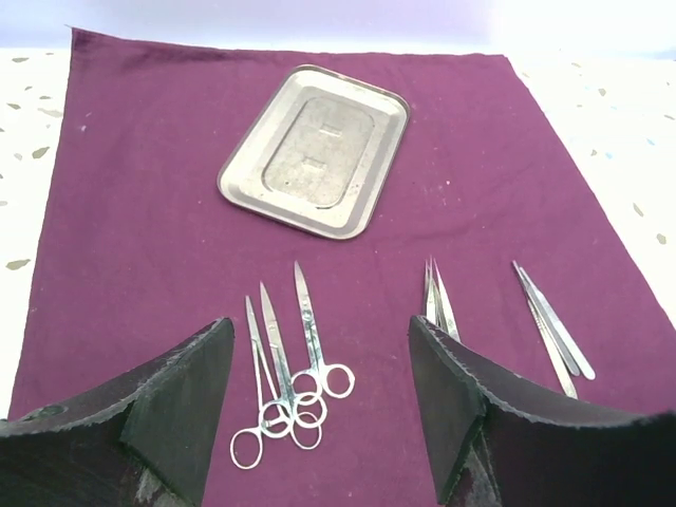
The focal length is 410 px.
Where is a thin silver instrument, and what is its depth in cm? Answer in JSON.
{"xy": [320, 370], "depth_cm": 35.0}
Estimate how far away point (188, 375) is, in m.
0.102
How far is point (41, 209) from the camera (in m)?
0.389
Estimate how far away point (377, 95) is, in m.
0.539
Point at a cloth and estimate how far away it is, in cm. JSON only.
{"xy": [146, 256], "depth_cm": 37.9}
